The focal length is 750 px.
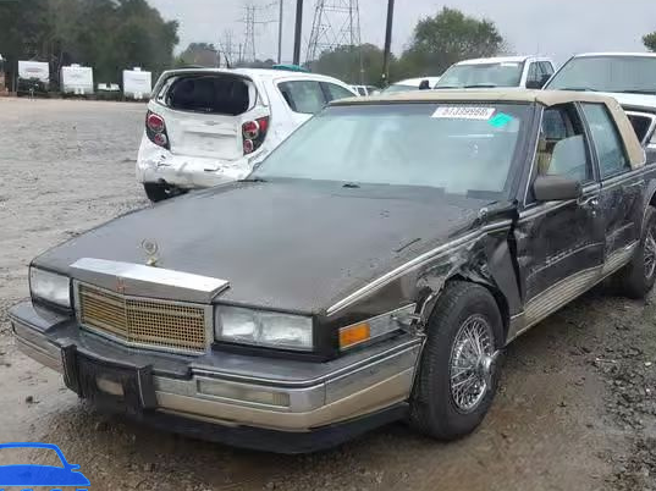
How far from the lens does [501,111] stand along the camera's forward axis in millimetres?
4236

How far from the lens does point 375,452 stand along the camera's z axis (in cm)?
337

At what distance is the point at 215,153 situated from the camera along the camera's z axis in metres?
8.01

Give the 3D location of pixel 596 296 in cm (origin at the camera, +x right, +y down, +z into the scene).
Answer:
(211, 40, 584)

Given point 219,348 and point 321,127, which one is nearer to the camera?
point 219,348

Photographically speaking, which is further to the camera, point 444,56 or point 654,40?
point 654,40

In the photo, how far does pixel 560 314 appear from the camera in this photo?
542 cm

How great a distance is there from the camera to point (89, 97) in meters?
52.8

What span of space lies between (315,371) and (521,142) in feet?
6.50

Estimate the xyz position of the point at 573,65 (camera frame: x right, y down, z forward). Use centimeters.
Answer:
(308, -226, 938)

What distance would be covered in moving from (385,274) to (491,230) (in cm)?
87

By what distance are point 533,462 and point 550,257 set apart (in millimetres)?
1252

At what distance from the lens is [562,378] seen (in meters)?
4.27

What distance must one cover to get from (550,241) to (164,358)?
2.25 metres

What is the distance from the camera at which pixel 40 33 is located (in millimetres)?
71391

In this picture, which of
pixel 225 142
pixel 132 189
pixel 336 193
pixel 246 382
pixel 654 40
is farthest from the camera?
pixel 654 40

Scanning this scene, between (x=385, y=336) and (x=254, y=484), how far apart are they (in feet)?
2.77

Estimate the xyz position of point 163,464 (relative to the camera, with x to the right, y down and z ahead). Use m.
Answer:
(-0.72, 0.96, 3.25)

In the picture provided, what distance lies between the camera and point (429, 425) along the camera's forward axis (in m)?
3.26

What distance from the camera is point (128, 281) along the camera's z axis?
2982 millimetres

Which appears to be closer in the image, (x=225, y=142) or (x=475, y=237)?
(x=475, y=237)

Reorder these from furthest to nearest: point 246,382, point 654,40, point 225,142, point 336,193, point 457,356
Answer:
point 654,40
point 225,142
point 336,193
point 457,356
point 246,382

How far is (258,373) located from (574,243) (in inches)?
95.4
